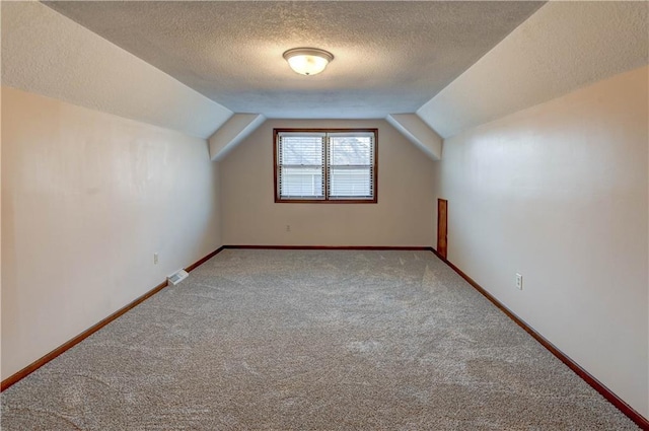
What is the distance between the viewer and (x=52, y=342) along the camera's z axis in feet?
8.29

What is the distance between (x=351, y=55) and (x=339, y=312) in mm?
2156

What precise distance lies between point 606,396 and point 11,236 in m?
3.52

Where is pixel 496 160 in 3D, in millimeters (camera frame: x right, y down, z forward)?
(1655, -527, 3574)

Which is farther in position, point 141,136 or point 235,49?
point 141,136

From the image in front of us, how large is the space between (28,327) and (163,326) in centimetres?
93

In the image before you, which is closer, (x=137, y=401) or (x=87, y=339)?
(x=137, y=401)

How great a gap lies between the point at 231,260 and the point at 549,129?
4.28 metres

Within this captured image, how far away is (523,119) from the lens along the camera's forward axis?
3.02 m

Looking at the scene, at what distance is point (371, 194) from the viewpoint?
6.19 meters

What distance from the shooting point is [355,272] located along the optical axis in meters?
4.78

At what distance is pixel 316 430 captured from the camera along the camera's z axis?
180cm

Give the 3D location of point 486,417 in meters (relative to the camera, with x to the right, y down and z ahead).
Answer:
(0.82, 1.03, 1.89)

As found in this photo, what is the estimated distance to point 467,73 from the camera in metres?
3.13

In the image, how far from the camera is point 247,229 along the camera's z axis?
6.26 m

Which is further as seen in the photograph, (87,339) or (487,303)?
(487,303)

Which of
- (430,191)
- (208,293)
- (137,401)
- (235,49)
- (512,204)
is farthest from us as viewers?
(430,191)

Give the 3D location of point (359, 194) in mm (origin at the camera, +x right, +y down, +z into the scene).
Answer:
(586, -357, 6223)

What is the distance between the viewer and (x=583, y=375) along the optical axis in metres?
2.22

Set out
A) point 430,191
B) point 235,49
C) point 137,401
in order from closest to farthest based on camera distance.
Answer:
point 137,401 → point 235,49 → point 430,191

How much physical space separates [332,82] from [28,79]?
2313mm

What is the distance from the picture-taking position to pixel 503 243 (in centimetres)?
344

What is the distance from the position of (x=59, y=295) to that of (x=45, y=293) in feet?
0.46
